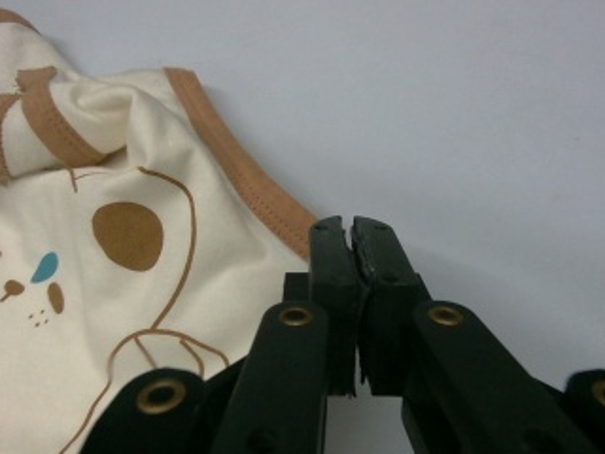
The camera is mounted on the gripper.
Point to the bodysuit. 55,313
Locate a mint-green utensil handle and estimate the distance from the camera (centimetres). not in frame
